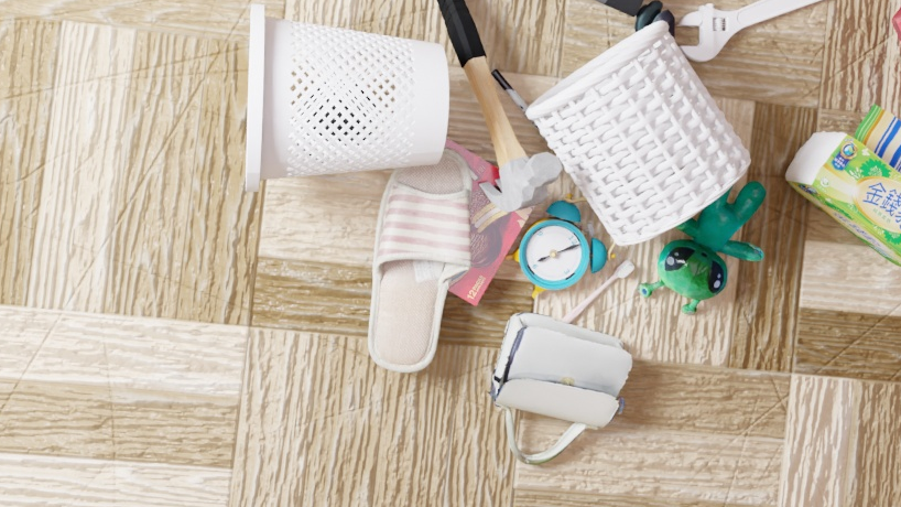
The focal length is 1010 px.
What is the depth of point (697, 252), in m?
1.188
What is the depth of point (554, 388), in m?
1.153
